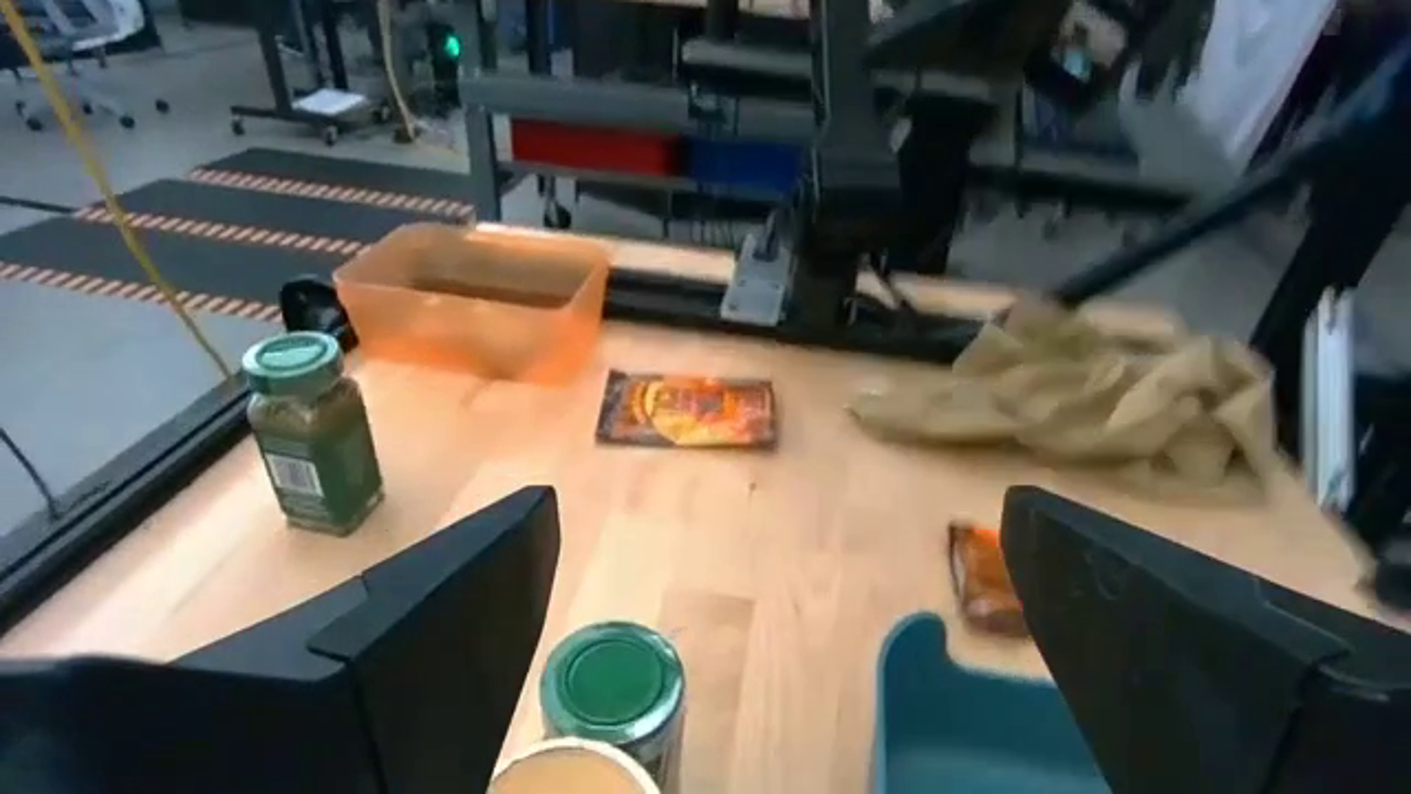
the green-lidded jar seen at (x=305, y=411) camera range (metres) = 0.359
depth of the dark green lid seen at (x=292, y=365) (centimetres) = 35.4
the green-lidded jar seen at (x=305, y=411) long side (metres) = 0.112
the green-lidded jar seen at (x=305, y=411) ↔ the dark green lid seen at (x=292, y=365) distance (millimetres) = 24
